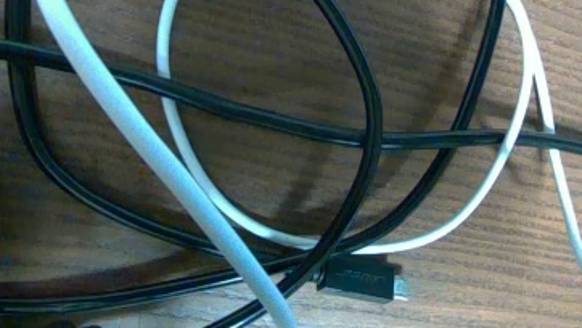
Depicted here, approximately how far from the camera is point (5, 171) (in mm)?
129

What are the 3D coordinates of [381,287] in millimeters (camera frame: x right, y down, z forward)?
(25, 34, 141)

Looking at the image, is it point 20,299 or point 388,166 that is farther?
point 388,166

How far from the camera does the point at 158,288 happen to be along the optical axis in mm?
130

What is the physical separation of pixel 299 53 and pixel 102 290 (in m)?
0.079

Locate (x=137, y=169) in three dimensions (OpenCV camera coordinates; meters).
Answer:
(-0.038, 0.001, 0.136)

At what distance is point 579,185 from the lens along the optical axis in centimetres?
16.4

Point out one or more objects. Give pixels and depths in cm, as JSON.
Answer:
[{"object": "small black plug", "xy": [359, 278], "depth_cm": 14.1}]

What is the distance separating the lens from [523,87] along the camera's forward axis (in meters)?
0.139

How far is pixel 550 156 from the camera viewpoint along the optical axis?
16.0cm

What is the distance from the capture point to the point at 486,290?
0.158 metres

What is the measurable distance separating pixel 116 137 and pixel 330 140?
54 millimetres

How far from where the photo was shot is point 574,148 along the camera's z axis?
6.09 inches

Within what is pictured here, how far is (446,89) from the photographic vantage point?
0.499 ft

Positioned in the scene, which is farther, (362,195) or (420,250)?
(420,250)

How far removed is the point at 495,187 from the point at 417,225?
0.096 ft

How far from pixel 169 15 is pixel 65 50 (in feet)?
0.237

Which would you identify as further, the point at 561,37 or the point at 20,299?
the point at 561,37
